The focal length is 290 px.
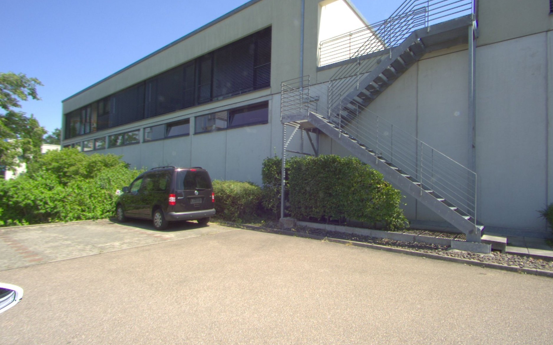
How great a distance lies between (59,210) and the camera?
9.79m

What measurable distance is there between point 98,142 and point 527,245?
2867cm

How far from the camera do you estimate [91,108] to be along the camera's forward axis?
1041 inches

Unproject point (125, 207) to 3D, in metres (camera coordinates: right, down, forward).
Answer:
(-5.26, 1.19, 10.10)

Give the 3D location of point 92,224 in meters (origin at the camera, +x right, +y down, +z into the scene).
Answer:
(-6.12, 1.66, 9.63)

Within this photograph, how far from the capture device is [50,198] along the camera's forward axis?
9405 mm

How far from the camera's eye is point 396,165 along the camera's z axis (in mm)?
7379

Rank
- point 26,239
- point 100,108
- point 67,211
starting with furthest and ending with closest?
point 100,108
point 67,211
point 26,239

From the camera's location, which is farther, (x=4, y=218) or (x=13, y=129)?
(x=13, y=129)

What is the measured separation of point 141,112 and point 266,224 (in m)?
15.5

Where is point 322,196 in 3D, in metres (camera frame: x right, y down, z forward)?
(1.28, 0.65, 7.92)

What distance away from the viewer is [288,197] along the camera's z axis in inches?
374

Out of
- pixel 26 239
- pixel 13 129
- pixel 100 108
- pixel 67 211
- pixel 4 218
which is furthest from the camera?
pixel 100 108

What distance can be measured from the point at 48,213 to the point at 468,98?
43.9 ft

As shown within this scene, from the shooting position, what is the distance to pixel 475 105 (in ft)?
23.3

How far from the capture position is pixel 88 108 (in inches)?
1063

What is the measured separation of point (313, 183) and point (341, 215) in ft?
3.68

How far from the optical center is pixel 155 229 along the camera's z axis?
8.63 meters

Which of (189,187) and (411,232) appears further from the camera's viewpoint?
(189,187)

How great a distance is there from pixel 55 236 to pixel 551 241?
39.2ft

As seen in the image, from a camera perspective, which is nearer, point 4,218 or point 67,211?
point 4,218

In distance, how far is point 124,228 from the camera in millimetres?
8811

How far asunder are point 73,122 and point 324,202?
3105 centimetres
